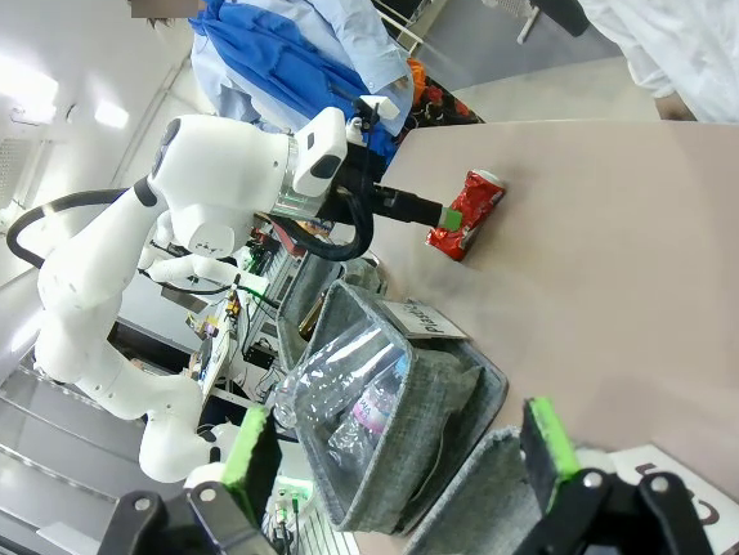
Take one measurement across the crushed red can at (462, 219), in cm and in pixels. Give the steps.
Actual span ≈ 12.0 cm
Endpoints: (443, 250), (491, 174)
Apparent span = √((491 - 443)² + (250 - 174)²) = 90 px
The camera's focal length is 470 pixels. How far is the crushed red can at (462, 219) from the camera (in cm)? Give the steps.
Distance from the camera = focal length · actual span / apparent span = 470 · 12.0 / 90 = 62.7 cm
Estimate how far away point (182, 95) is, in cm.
558.9
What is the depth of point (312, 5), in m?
1.02
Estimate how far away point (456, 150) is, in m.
0.79
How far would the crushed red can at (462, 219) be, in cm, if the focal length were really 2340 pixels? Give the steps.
Distance from the camera = focal length · actual span / apparent span = 2340 · 12.0 / 90 = 312.0 cm
